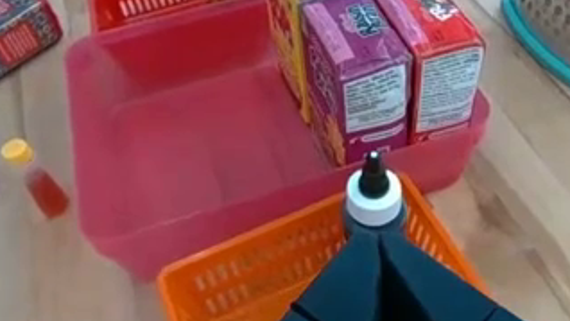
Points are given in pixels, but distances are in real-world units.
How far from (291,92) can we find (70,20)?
242 mm

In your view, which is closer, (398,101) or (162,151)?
(398,101)

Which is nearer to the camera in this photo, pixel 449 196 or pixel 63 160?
pixel 449 196

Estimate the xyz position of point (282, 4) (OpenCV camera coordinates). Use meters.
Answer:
(-0.001, -0.103, 0.388)

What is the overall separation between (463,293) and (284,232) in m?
0.257

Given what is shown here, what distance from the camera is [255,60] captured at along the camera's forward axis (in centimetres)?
49.2

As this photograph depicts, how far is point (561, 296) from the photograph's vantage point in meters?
0.340

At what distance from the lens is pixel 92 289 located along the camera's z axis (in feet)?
1.263

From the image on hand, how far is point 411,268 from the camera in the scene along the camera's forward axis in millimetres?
88

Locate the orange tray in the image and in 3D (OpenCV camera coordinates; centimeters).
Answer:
(253, 296), at (-1.8, 8.3, 35.9)

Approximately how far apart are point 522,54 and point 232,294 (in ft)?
1.008

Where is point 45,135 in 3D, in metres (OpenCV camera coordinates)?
(-0.188, -0.020, 0.479)

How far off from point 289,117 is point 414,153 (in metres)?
0.133

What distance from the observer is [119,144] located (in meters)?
0.460

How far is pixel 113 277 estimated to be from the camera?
0.389 metres

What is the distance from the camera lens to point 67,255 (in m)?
0.404

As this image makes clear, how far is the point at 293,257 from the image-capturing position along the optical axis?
1.148 ft

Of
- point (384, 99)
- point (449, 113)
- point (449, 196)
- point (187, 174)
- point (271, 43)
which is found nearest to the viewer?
point (384, 99)
